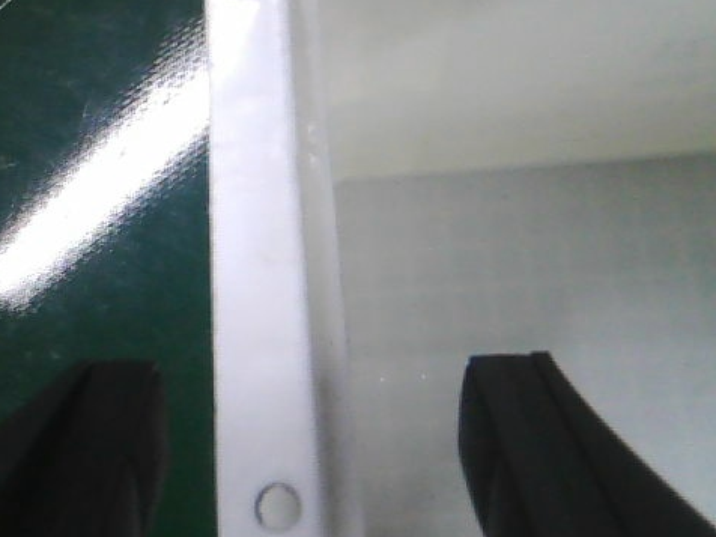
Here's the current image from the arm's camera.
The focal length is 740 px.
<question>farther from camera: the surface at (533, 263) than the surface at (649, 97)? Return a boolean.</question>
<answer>true</answer>
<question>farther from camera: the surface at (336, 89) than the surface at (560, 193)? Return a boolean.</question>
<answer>false</answer>
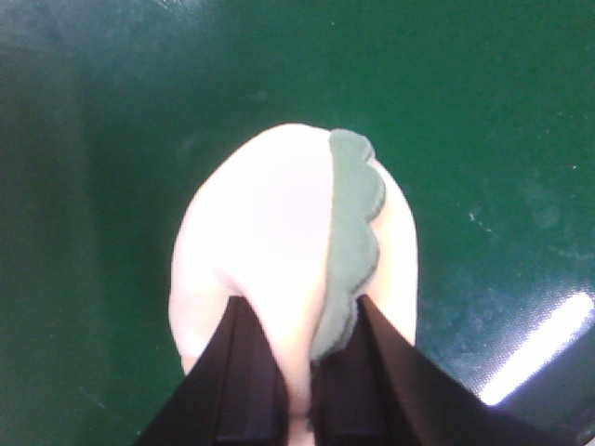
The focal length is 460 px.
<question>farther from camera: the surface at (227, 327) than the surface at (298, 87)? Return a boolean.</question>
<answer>false</answer>
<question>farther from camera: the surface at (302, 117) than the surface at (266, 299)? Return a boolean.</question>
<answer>true</answer>
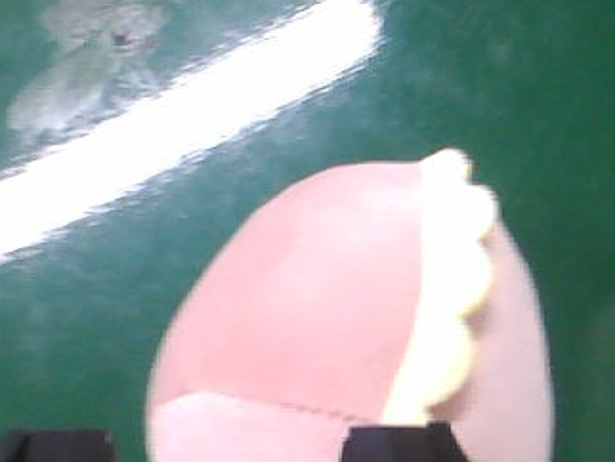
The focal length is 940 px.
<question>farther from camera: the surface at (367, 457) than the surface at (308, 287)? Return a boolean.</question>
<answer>false</answer>
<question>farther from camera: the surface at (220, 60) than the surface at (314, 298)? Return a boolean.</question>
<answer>true</answer>
